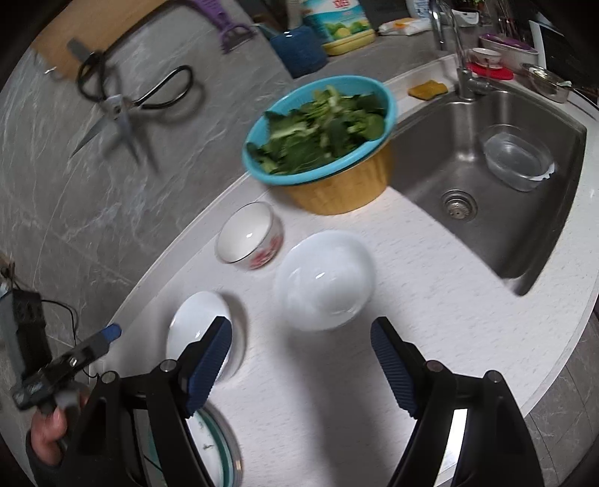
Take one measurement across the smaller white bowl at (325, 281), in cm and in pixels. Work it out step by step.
True size ≈ 14.6 cm
Edge pixels: (275, 299), (373, 263)
Apparent size = √((373 - 275)² + (299 - 263)²) = 104 px
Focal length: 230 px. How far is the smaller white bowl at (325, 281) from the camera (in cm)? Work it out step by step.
Depth = focal length × true size / apparent size = 230 × 14.6 / 104 = 32.3 cm
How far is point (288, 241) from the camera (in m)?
0.401
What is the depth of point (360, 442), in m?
0.199
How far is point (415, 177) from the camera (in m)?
0.551
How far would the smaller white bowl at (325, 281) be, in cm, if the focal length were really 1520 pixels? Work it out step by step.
Depth = focal length × true size / apparent size = 1520 × 14.6 / 104 = 213.4 cm
